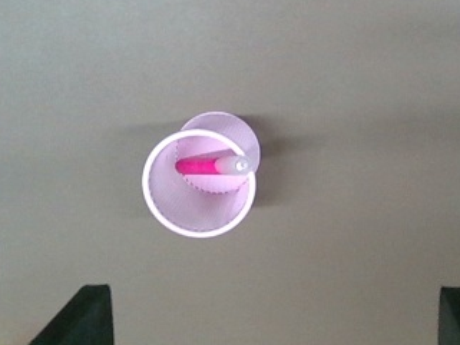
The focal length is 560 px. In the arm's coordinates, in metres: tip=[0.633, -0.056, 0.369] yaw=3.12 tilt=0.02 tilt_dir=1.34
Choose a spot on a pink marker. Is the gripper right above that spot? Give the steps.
Pink marker: pixel (230, 165)
Spot straight below the gripper: (303, 133)
Gap right in the image ≈ -0.056 m
Gap up in the image ≈ -0.009 m
Image right, in the arm's axes = (cos(yaw), sin(yaw)) = (cos(3.12), sin(3.12)) = (-1.000, 0.022)
Image up, in the arm's axes = (-sin(yaw), cos(yaw)) = (-0.022, -1.000)
Move = gap right * image right + gap up * image up = -0.056 * (-1.000, 0.022) + (-0.009) * (-0.022, -1.000) = (0.056, 0.008) m
Goal = tip + move = (0.633, -0.056) + (0.056, 0.008) = (0.689, -0.048) m
Distance to move = sqrt(0.056^2 + 0.008^2) = 0.057 m
Lined up (within 0.02 m)? 0.057 >= 0.02, so no
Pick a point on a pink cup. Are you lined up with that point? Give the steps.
Pink cup: pixel (195, 205)
Spot straight below the gripper: (303, 133)
Gap right in the image ≈ -0.099 m
Gap up in the image ≈ -0.059 m
Image right, in the arm's axes = (cos(yaw), sin(yaw)) = (cos(3.12), sin(3.12)) = (-1.000, 0.022)
Image up, in the arm's axes = (-sin(yaw), cos(yaw)) = (-0.022, -1.000)
Move = gap right * image right + gap up * image up = -0.099 * (-1.000, 0.022) + (-0.059) * (-0.022, -1.000) = (0.100, 0.057) m
Goal = tip + move = (0.633, -0.056) + (0.100, 0.057) = (0.733, 0.001) m
Distance to move = sqrt(0.100^2 + 0.057^2) = 0.115 m
Lined up (within 0.02 m)? 0.115 >= 0.02, so no
